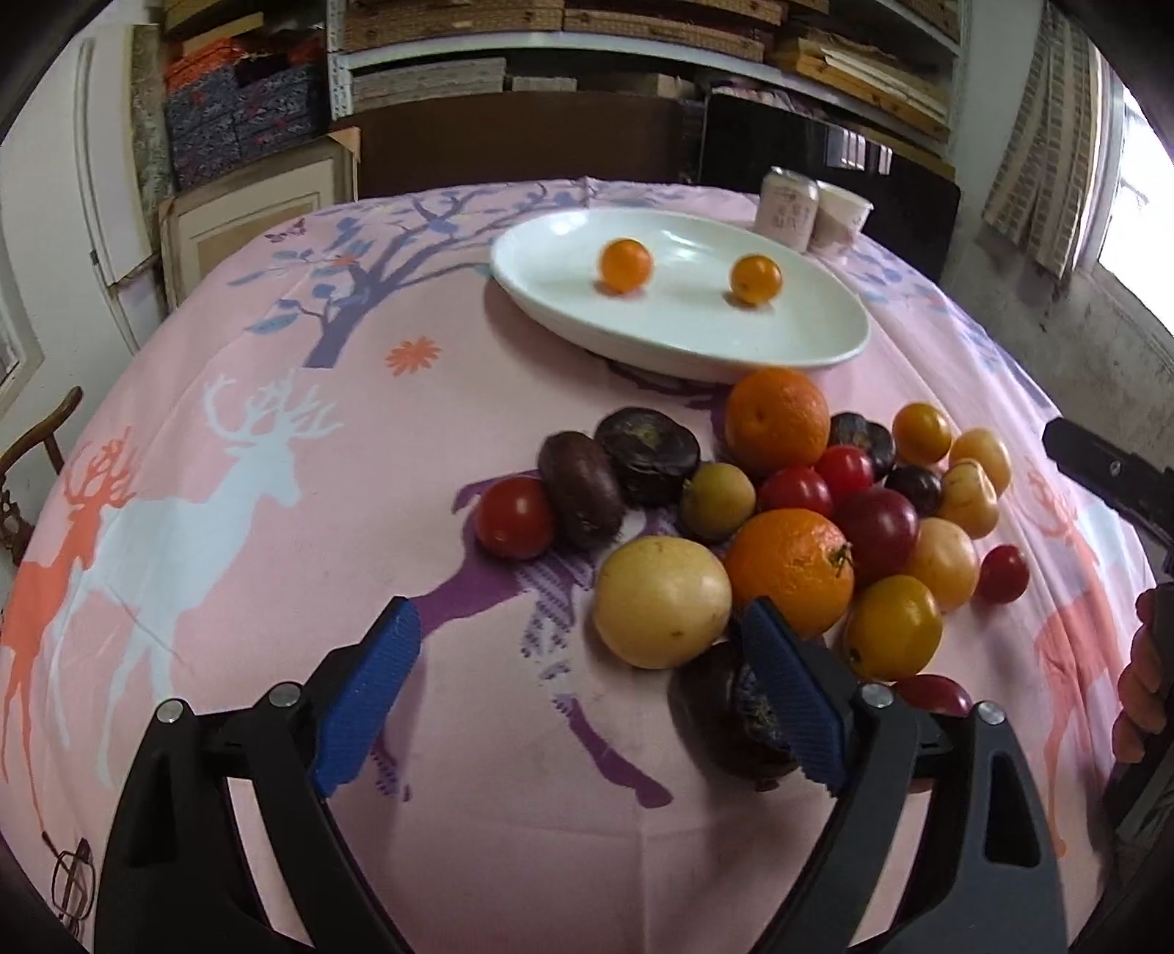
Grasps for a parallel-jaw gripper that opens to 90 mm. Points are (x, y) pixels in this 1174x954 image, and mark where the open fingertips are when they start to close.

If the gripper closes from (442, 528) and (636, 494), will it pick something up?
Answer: Yes

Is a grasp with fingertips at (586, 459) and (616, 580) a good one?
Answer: No

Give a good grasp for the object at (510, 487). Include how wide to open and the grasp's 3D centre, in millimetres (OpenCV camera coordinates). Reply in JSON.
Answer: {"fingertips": [[429, 561], [648, 485]], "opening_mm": 84, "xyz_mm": [-12, 13, 156]}

